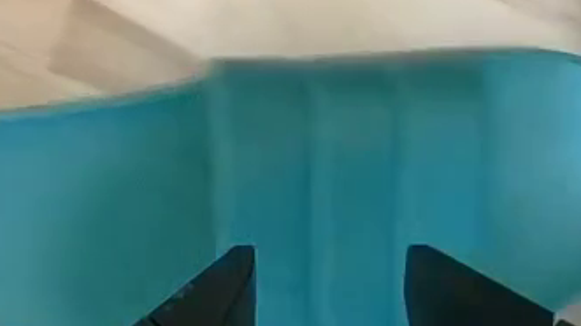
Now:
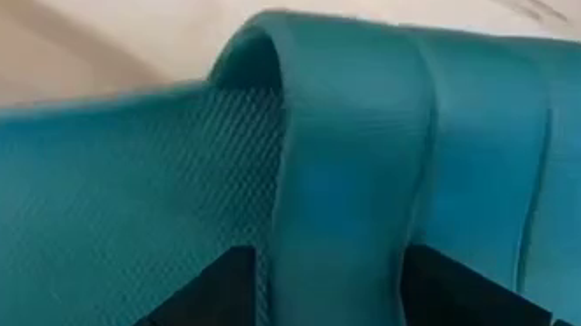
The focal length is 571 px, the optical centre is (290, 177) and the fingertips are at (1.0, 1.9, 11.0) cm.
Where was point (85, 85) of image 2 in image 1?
[153, 70]
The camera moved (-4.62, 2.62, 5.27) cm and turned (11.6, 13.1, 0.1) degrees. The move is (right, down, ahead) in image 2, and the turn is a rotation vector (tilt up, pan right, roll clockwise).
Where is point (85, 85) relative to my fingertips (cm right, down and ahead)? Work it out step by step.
Match in image 1: (153, 70)
Lens distortion: small
Without the rotation = (153, 70) rotated by (-11.6, -13.1, -0.1) degrees = (8, 184)
Parallax in y = 184 - 85 = 99 px
Pixels from centre = 184 - 177 = 7 px
Depth = (focal length * move down - pixels from centre * move ahead) / parallax = (571 * 2.62 - 7 * 5.27) / 99 = (1496.02 - 36.89) / 99 = 1459.13 / 99 = 14.7 cm
Right of the camera = (x - centre x) * depth / focal length = (85 - 290) * 14.7 / 571 = -5.3 cm
Down from the camera = (y - centre y) * depth / focal length = (85 - 177) * 14.7 / 571 = -2.4 cm
From the fingertips = (right, down, depth) - fingertips = (-5.3, -2.4, 14.7) - (1.0, 1.9, 11.0) = (-6.3, -4.3, 3.7) cm
Would closing now pinch that exact spot? no
